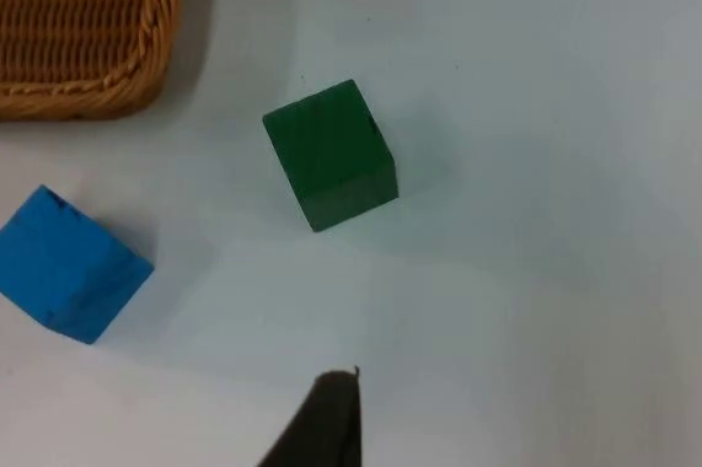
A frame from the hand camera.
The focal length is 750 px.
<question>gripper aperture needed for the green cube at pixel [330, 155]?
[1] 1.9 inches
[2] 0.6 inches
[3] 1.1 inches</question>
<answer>1</answer>
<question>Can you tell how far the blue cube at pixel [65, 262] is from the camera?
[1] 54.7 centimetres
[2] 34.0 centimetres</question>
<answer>2</answer>
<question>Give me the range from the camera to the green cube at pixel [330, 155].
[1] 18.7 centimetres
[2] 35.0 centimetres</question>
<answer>2</answer>
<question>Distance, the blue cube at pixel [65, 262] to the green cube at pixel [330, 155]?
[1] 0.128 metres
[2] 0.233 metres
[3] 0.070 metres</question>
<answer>1</answer>
